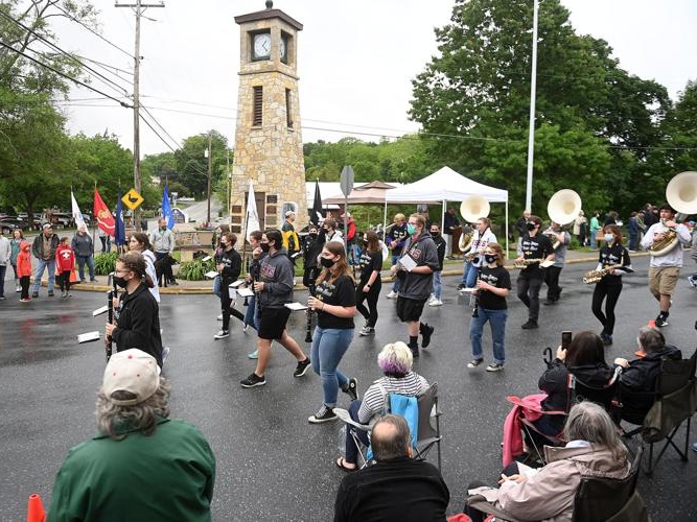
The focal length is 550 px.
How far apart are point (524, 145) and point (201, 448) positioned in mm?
25849

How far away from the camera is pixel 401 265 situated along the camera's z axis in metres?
7.71

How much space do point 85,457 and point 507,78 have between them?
29964mm

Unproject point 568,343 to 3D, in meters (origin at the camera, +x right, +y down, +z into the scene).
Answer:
(1.89, 0.71, 4.78)

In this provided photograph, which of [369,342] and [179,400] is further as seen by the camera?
[369,342]

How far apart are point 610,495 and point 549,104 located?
28.9 m

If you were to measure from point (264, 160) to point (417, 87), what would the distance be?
41.8 ft

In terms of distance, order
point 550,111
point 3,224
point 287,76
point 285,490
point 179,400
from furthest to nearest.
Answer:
point 3,224
point 550,111
point 287,76
point 179,400
point 285,490

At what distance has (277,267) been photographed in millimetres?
6343

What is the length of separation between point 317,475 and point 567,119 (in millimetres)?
28064

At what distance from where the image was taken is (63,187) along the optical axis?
163ft

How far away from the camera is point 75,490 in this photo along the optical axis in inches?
80.9

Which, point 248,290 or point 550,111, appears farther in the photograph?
point 550,111

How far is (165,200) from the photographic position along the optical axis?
1837 cm

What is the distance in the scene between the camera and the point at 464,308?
11471 mm

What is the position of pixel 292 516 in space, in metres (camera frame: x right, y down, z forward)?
(-0.39, 1.78, 3.86)

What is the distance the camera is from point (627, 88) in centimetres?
3858

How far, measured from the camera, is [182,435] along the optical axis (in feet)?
7.36

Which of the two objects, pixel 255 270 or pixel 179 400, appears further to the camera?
pixel 255 270

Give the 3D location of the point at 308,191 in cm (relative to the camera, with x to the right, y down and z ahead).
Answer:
(-241, -421, 3357)

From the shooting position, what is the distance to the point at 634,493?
2.81m

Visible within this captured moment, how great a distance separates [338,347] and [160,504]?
3319 mm

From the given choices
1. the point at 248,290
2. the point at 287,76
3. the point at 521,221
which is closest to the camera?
the point at 248,290
